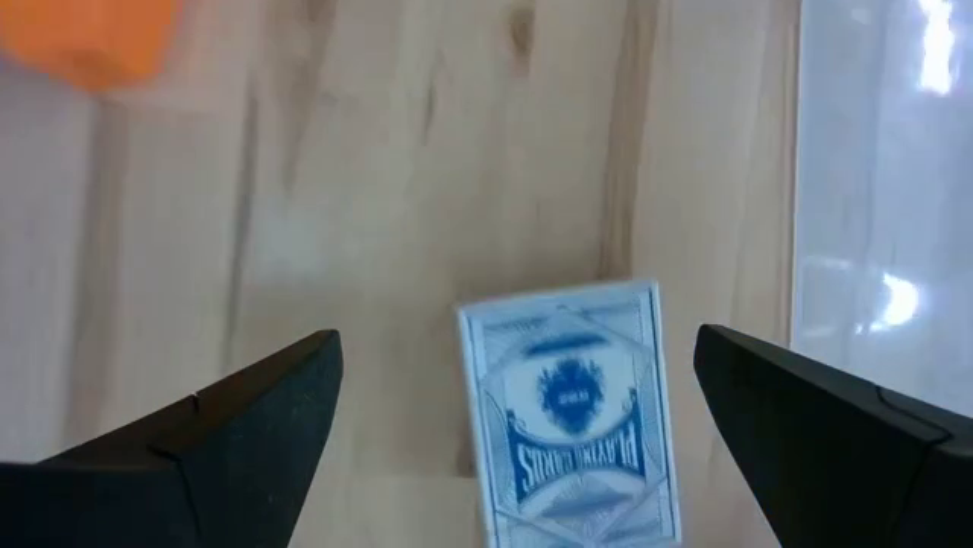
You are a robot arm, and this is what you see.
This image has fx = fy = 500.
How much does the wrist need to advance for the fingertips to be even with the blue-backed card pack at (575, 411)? 3.7cm or so.
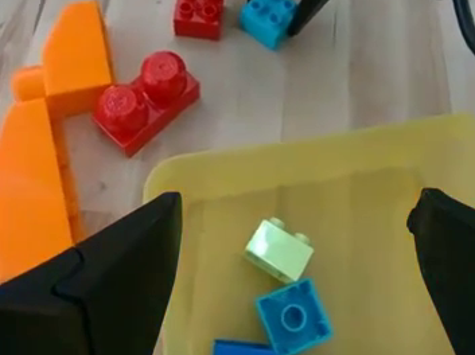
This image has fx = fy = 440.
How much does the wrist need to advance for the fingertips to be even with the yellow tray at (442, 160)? 17.2cm or so.
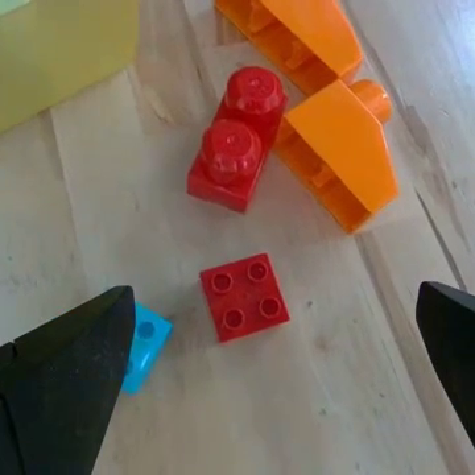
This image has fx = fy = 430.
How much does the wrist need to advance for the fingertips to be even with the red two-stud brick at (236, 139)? 9.6cm or so.
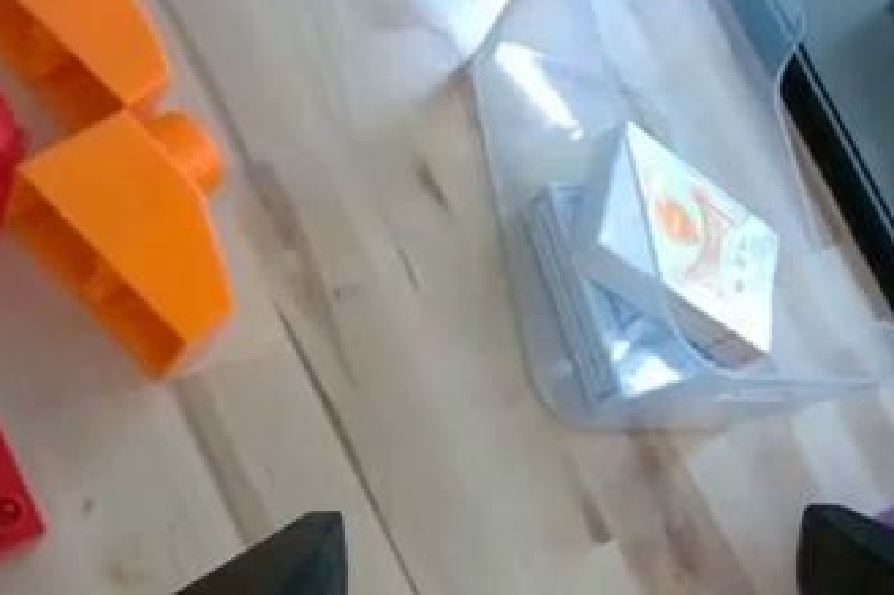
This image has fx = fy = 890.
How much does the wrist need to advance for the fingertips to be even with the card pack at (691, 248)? 26.0cm or so.
